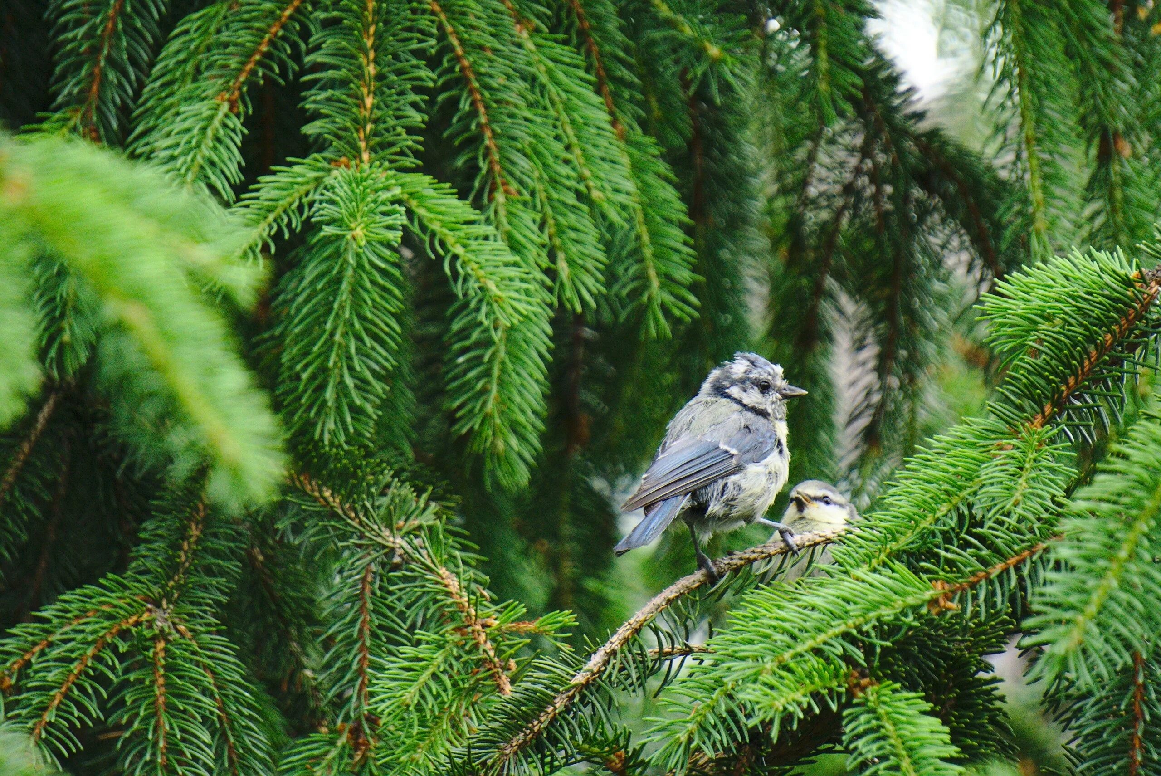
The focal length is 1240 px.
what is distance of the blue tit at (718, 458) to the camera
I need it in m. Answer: That's 0.576 m.
